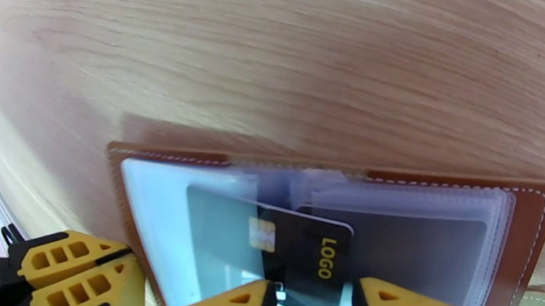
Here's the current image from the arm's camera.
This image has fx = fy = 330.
(1) Compute the distance along the gripper's forward axis from the finger tips to the credit card at column 319, row 250.
Solution: 7mm
(2) How should I move — left/right, up/down — so the gripper aims at the credit card at column 319, row 250?
Solution: Right: 0mm and up: 12mm
